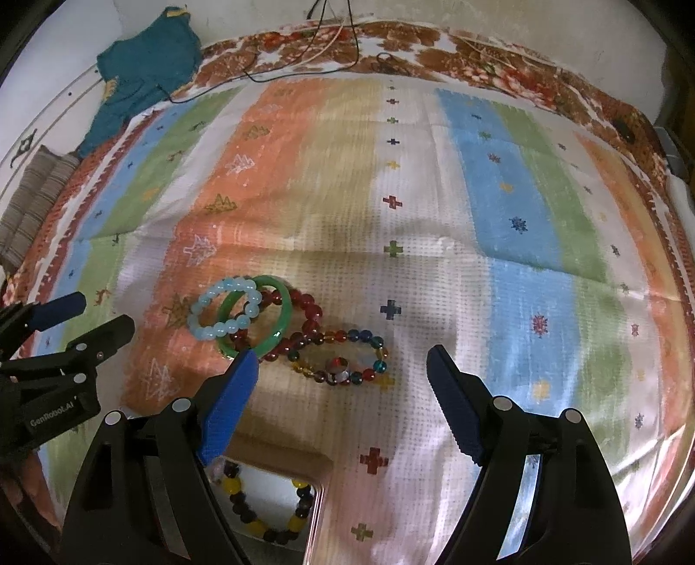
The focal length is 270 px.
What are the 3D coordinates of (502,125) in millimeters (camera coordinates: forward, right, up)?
(335, 262, 267)

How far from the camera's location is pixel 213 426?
6.5cm

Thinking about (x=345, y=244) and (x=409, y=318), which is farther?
(x=345, y=244)

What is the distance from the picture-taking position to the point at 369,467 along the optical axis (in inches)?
5.99

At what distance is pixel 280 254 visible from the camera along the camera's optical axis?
0.23 metres

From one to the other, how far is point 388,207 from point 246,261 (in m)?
0.14

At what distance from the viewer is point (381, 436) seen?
16.4 cm

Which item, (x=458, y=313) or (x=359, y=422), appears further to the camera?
(x=458, y=313)

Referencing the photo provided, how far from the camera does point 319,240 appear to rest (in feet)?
0.78

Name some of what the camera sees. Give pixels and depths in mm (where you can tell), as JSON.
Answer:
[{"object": "green bangle", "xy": [285, 311]}, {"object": "light blue bead bracelet", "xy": [203, 330]}, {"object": "dark red bead bracelet", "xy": [310, 311]}, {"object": "multicolour bead bracelet", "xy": [369, 336]}, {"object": "metal tin", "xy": [319, 508], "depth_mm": 100}]

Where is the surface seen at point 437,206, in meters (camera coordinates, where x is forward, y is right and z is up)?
(0.251, 0.091, 0.078)

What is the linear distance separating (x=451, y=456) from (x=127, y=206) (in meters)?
0.48

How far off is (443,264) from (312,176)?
16.9 cm

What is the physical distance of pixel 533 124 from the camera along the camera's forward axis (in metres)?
0.35

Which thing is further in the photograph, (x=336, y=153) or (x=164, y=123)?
(x=164, y=123)

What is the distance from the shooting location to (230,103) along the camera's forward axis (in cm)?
37.8

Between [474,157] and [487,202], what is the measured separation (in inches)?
3.23

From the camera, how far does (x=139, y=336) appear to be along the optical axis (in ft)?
0.65
